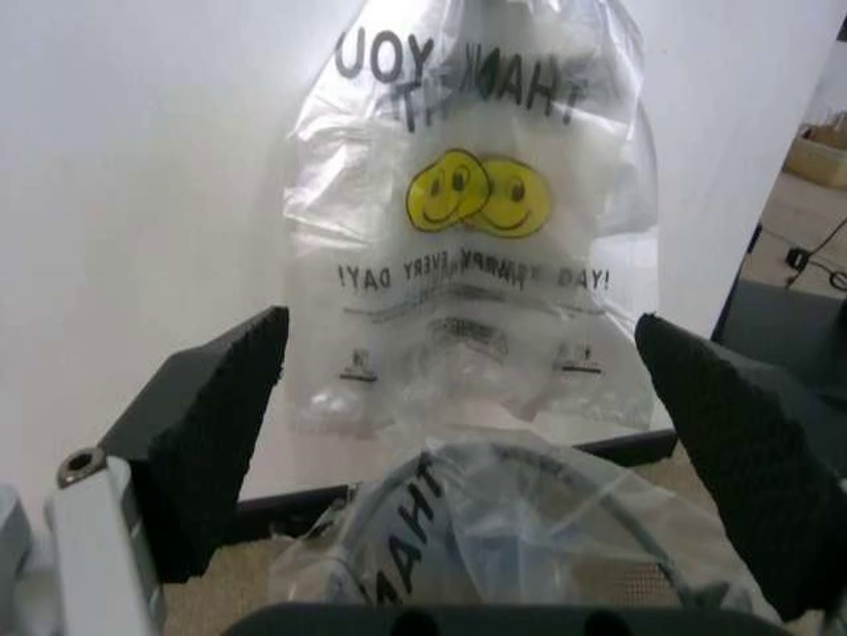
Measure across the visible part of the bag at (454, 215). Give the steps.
True span ~ 34.9 cm
Opposite edges: (286, 217), (655, 214)
Span in pixels = sqrt((655 - 286)**2 + (217 - 214)**2) = 369 px
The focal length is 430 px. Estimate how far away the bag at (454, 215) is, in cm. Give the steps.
Depth = focal length * true span / span in pixels = 430 * 34.9 / 369 = 40.7 cm
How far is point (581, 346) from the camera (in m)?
0.439
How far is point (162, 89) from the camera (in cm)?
34.8
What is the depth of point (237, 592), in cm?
52.3
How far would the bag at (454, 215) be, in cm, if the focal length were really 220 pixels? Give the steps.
Depth = focal length * true span / span in pixels = 220 * 34.9 / 369 = 20.8 cm
